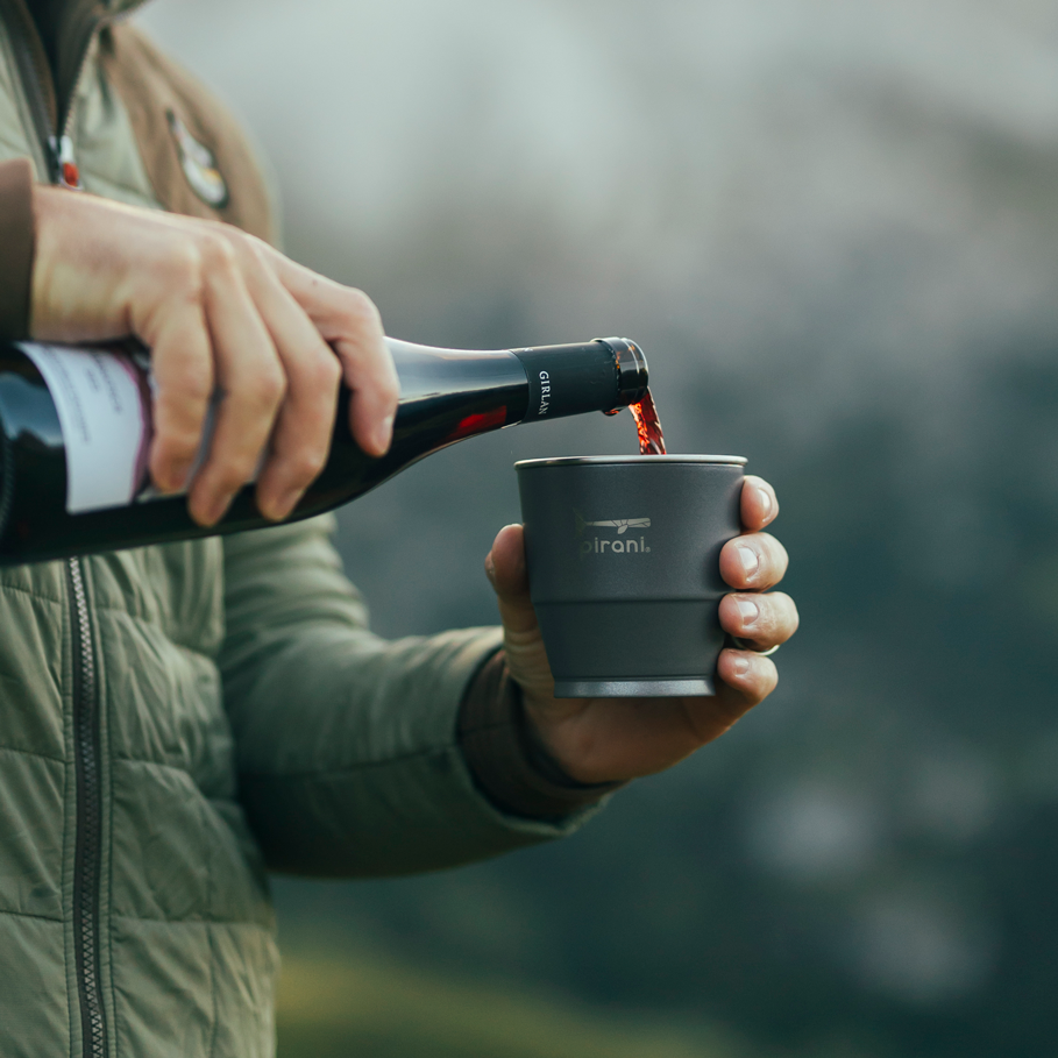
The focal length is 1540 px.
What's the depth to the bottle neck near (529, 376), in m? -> Roughly 0.623 m.
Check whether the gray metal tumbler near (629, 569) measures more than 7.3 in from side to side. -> nope
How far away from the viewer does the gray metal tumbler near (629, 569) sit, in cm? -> The camera is 59.0 cm from the gray metal tumbler near (629, 569).
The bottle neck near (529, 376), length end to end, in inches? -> Roughly 4.0 in at its longest.
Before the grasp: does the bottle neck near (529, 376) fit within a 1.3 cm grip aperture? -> nope
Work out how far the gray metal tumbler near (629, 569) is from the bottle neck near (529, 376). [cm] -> Close to 9.2 cm.
